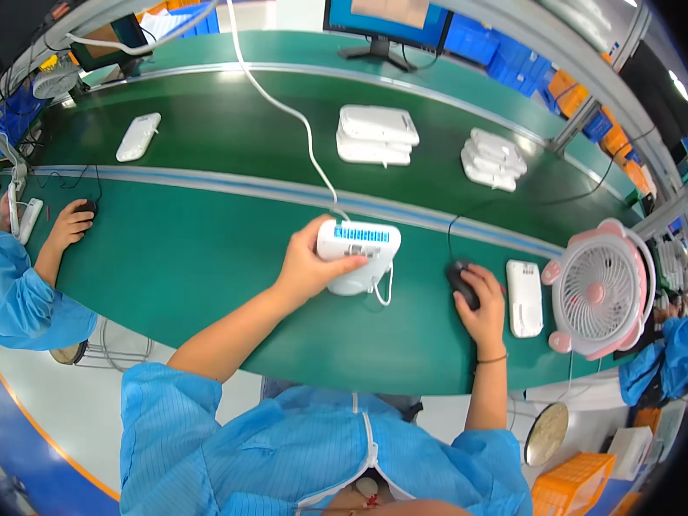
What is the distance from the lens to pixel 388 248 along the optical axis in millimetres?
301

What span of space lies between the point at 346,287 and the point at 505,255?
13.82 inches

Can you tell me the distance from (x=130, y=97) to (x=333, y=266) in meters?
1.056

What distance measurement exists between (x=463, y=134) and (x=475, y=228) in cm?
32.9

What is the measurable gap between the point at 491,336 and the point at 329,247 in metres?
0.305

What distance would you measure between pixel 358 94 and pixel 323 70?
205 mm

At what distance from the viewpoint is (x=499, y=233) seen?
479 mm

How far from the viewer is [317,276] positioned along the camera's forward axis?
305mm

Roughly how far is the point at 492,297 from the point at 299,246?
0.308 metres

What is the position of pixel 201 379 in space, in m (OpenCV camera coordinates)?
(-0.176, 0.157, 0.273)

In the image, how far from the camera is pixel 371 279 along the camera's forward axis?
0.368 metres

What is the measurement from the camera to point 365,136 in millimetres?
455

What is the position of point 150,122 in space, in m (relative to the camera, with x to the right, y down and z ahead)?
(-0.504, -0.353, 0.485)

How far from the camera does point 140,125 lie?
472mm

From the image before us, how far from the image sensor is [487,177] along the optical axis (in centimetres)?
54.0

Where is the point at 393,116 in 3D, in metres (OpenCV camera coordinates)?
(0.106, -0.284, 0.476)

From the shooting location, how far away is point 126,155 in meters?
0.448

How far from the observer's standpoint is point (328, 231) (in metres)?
0.289
